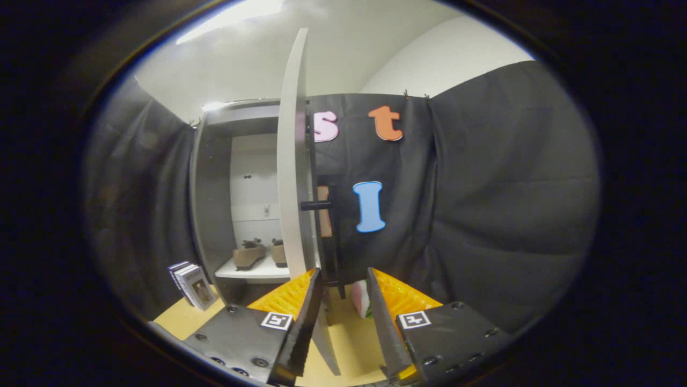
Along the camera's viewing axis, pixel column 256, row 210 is 0.69 meters out.
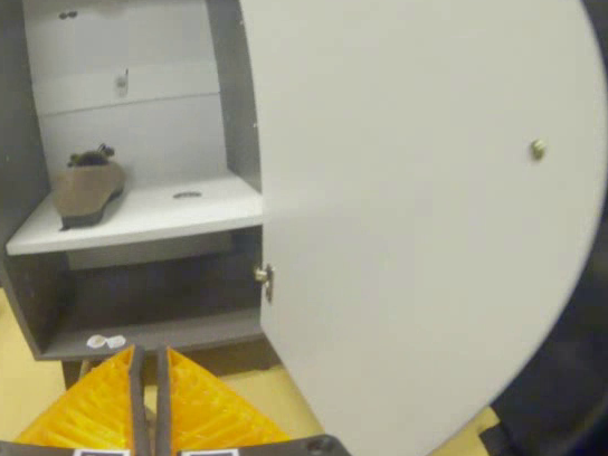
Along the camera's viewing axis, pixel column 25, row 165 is 0.42 meters out.
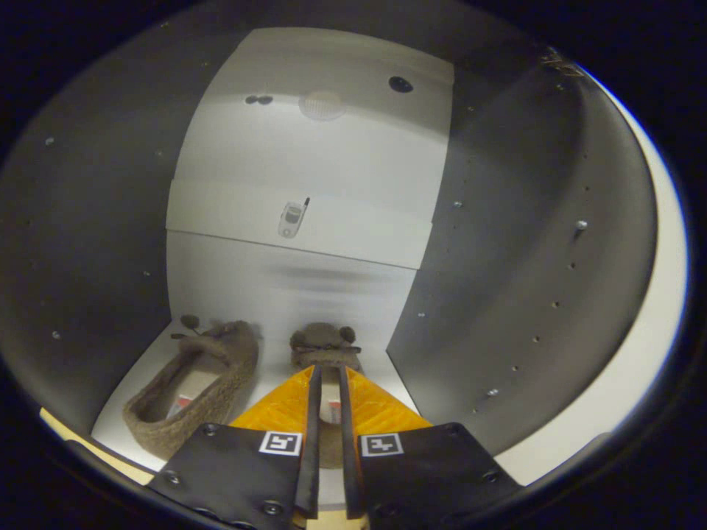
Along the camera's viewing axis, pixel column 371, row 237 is 0.31 meters out.
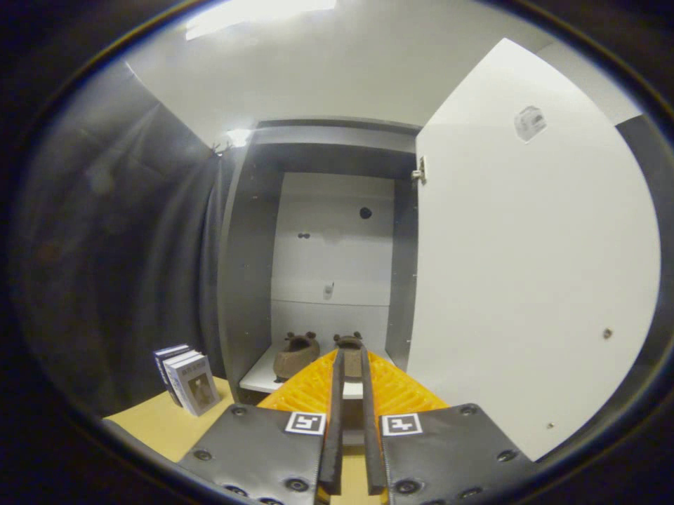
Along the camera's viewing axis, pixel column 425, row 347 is 0.34 meters out.
